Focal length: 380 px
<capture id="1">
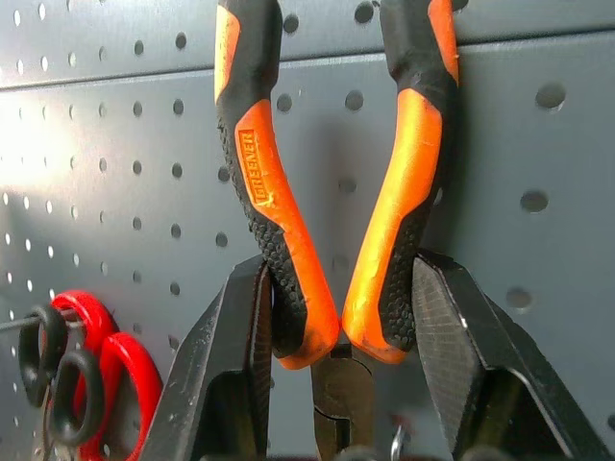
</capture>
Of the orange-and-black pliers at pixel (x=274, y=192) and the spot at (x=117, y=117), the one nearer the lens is the orange-and-black pliers at pixel (x=274, y=192).
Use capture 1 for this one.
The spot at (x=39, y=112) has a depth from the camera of 7.6 in.
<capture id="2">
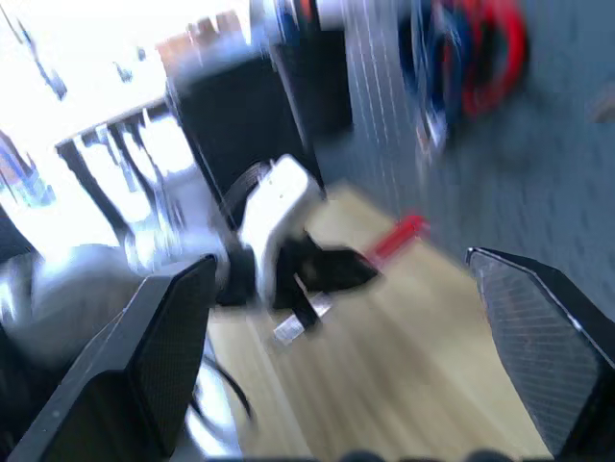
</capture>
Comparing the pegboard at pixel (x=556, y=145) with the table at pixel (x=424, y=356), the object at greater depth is the table.
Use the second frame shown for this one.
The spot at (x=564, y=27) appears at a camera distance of 8.5 in.
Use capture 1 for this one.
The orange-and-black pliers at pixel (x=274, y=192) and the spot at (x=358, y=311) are 1.2 in apart.
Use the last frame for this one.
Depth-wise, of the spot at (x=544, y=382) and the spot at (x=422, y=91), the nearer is the spot at (x=544, y=382).
